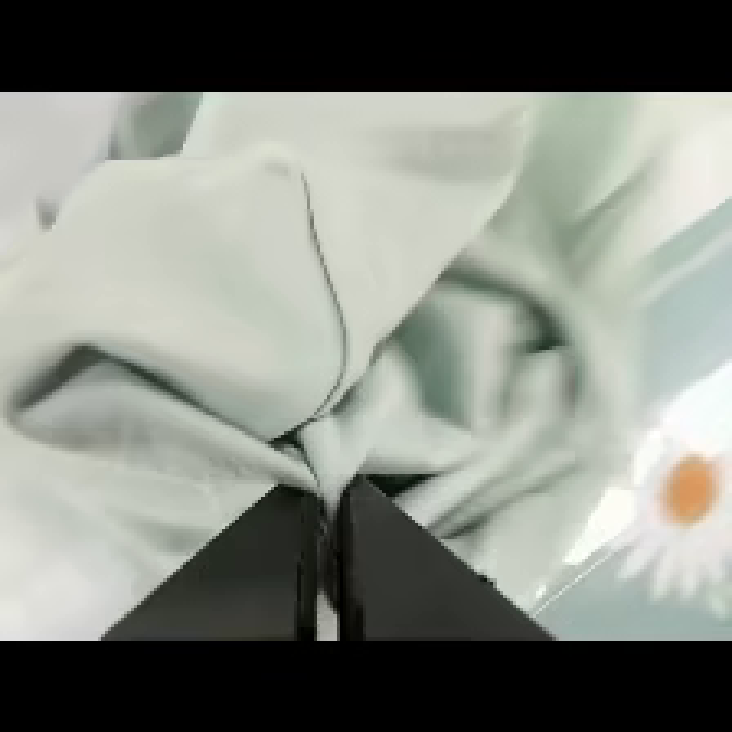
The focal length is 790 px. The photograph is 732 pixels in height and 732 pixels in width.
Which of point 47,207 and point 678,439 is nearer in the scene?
point 47,207

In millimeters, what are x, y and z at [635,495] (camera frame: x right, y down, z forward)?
(166, 66, 443)

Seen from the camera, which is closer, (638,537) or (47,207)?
(47,207)

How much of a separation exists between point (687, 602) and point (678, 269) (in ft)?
0.654

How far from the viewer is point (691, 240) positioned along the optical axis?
418mm

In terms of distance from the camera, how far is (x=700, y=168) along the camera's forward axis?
0.412 meters

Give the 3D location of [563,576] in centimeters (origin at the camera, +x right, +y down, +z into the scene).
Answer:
(12.4, 11.0, 43.6)

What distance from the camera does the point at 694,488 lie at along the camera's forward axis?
456mm

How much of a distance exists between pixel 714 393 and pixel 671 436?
0.035 metres

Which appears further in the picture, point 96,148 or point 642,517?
point 642,517

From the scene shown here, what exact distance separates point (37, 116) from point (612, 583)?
37.8 centimetres

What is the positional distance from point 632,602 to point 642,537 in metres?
0.039

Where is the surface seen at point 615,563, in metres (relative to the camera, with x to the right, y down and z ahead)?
(0.156, 0.105, 0.446)

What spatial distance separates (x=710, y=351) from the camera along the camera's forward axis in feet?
1.444

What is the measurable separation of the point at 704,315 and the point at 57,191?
0.338 meters

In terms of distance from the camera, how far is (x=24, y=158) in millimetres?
307

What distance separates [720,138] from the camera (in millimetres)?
412

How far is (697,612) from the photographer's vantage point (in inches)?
18.49

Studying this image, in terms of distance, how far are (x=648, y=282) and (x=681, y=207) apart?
42 mm

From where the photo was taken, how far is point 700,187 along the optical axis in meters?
0.414

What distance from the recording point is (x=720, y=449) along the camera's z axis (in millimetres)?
457
